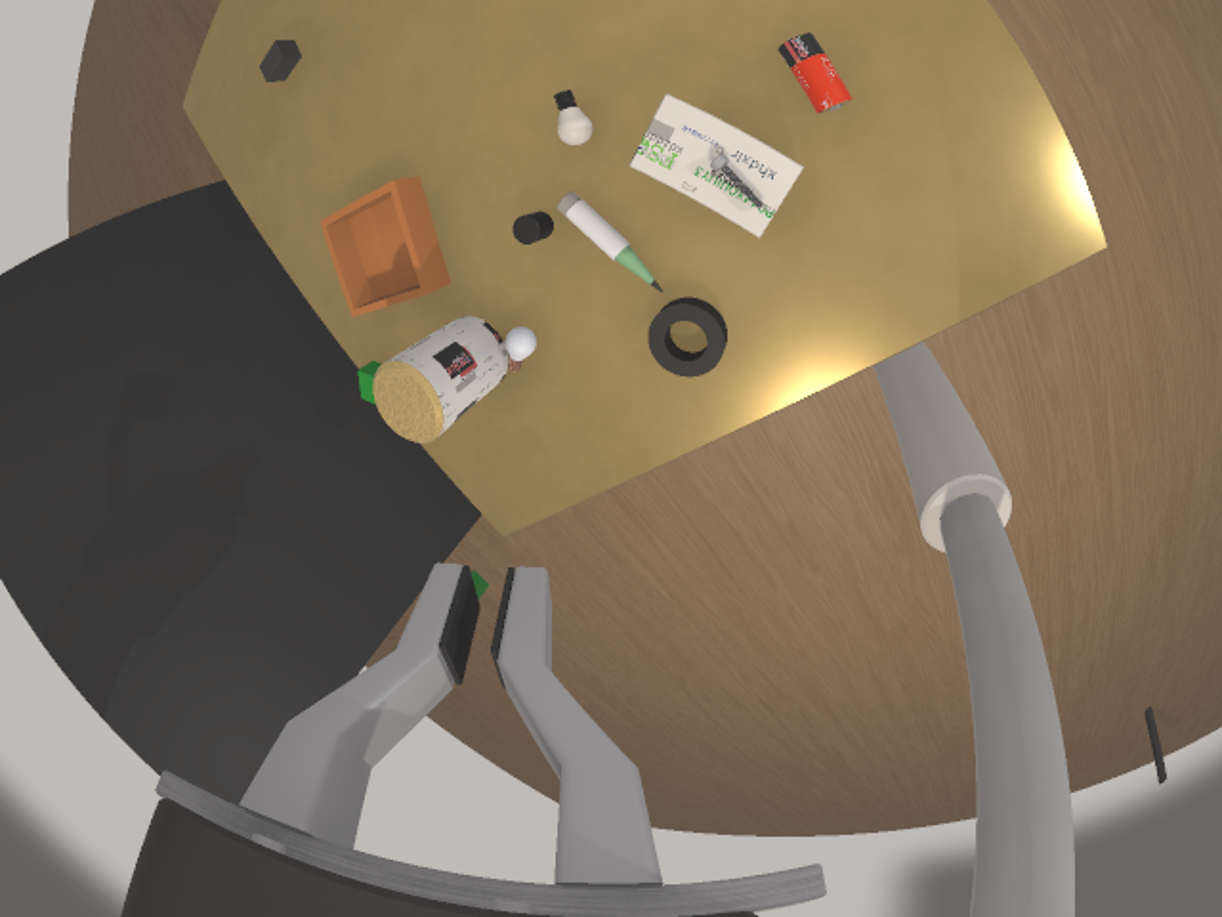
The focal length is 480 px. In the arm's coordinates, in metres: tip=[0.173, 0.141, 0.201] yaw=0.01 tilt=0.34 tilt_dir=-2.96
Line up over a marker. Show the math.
Marker: pixel (604, 235)
Where the gripper would land: (704, 283)
Offset right in the picture ≈ -0.071 m
Offset up in the picture ≈ 0.033 m
Picture right, in the arm's axes = (cos(yaw), sin(yaw)) = (cos(0.01), sin(0.01)) = (1.000, 0.010)
Picture up, in the arm's axes = (-sin(yaw), cos(yaw)) = (-0.010, 1.000)
Move = offset right · picture right + offset up · picture up = -0.071 · (1.000, 0.010) + 0.033 · (-0.010, 1.000) = (-0.071, 0.032) m
New position = tip + move = (0.173, 0.141) + (-0.071, 0.032) = (0.102, 0.173) m
Length of the move = √((-0.071)² + 0.032²) = 0.078 m
Lined up already (within 0.02 m)? 0.078 ≥ 0.02, so no
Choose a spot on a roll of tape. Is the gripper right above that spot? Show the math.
Roll of tape: pixel (678, 356)
Where the gripper would land: (704, 283)
Offset right in the picture ≈ -0.013 m
Offset up in the picture ≈ -0.056 m
Picture right, in the arm's axes = (cos(yaw), sin(yaw)) = (cos(0.01), sin(0.01)) = (1.000, 0.010)
Picture up, in the arm's axes = (-sin(yaw), cos(yaw)) = (-0.010, 1.000)
Move = offset right · picture right + offset up · picture up = -0.013 · (1.000, 0.010) + (-0.056) · (-0.010, 1.000) = (-0.012, -0.056) m
New position = tip + move = (0.173, 0.141) + (-0.012, -0.056) = (0.161, 0.085) m
Length of the move = √((-0.012)² + (-0.056)²) = 0.057 m
Lined up (within 0.02 m)? 0.057 ≥ 0.02, so no
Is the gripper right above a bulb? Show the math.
Bulb: pixel (571, 119)
Where the gripper would land: (704, 283)
Offset right in the picture ≈ -0.093 m
Offset up in the picture ≈ 0.119 m
Picture right, in the arm's axes = (cos(yaw), sin(yaw)) = (cos(0.01), sin(0.01)) = (1.000, 0.010)
Picture up, in the arm's axes = (-sin(yaw), cos(yaw)) = (-0.010, 1.000)
Move = offset right · picture right + offset up · picture up = -0.093 · (1.000, 0.010) + 0.119 · (-0.010, 1.000) = (-0.094, 0.118) m
New position = tip + move = (0.173, 0.141) + (-0.094, 0.118) = (0.079, 0.259) m
Length of the move = √((-0.094)² + 0.118²) = 0.151 m
Lined up (within 0.02 m)? 0.151 ≥ 0.02, so no
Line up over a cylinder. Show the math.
Cylinder: pixel (533, 228)
Where the gripper would land: (704, 283)
Offset right in the picture ≈ -0.124 m
Offset up in the picture ≈ 0.038 m
Picture right, in the arm's axes = (cos(yaw), sin(yaw)) = (cos(0.01), sin(0.01)) = (1.000, 0.010)
Picture up, in the arm's axes = (-sin(yaw), cos(yaw)) = (-0.010, 1.000)
Move = offset right · picture right + offset up · picture up = -0.124 · (1.000, 0.010) + 0.038 · (-0.010, 1.000) = (-0.124, 0.037) m
New position = tip + move = (0.173, 0.141) + (-0.124, 0.037) = (0.049, 0.178) m
Length of the move = √((-0.124)² + 0.037²) = 0.129 m
Lined up already (within 0.02 m)? 0.129 ≥ 0.02, so no
